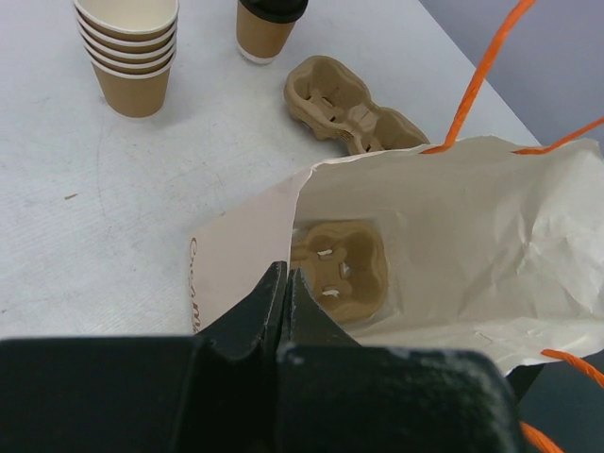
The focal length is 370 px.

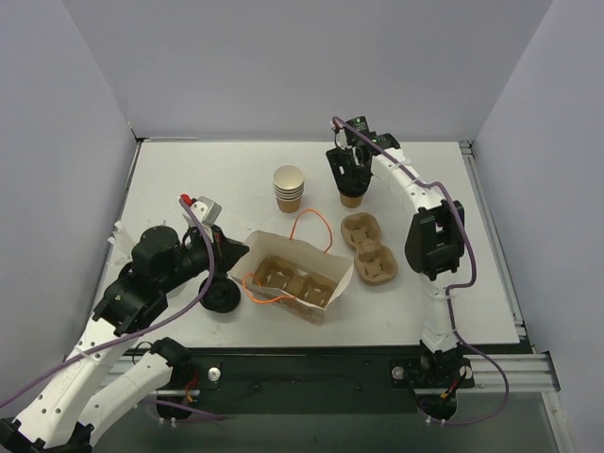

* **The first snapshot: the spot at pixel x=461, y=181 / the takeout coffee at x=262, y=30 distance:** 31 centimeters
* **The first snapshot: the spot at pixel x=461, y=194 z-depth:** 29 centimeters
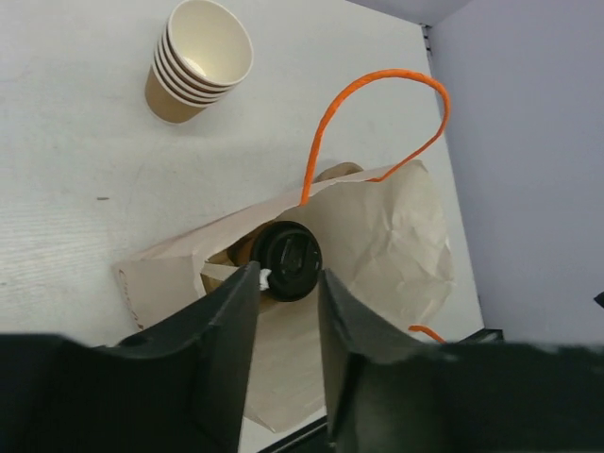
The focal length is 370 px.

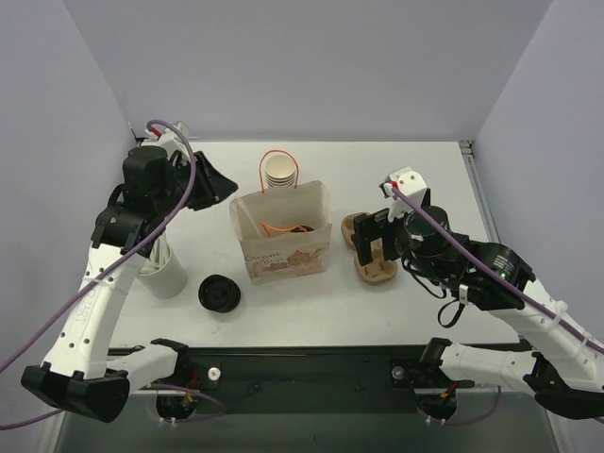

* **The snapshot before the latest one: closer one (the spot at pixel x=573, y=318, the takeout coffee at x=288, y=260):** the takeout coffee at x=288, y=260
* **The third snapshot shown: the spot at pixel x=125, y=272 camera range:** 35 centimeters
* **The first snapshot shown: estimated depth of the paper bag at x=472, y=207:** 29 centimeters
